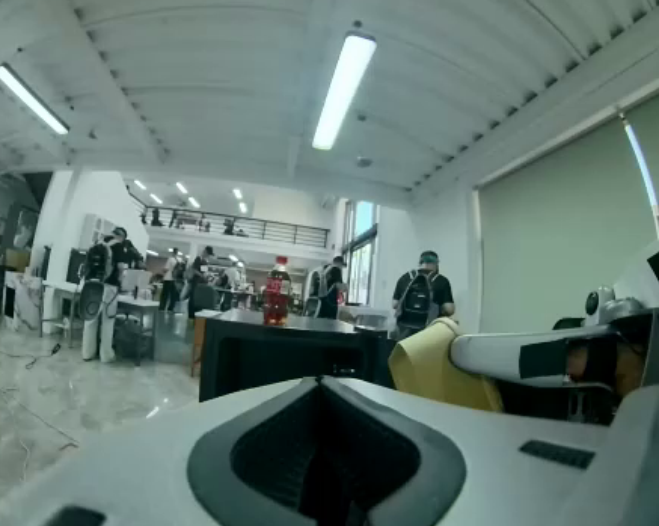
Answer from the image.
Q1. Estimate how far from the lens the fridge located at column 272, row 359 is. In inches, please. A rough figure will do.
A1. about 24 in

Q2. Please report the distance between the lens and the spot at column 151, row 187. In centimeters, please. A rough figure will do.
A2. about 358 cm

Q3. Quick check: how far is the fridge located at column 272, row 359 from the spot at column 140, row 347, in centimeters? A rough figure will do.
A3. about 300 cm

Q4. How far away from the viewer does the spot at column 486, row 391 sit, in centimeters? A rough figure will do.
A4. about 13 cm

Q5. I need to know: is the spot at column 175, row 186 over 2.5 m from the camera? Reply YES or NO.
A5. YES

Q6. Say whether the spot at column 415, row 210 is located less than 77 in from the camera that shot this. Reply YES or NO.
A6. NO

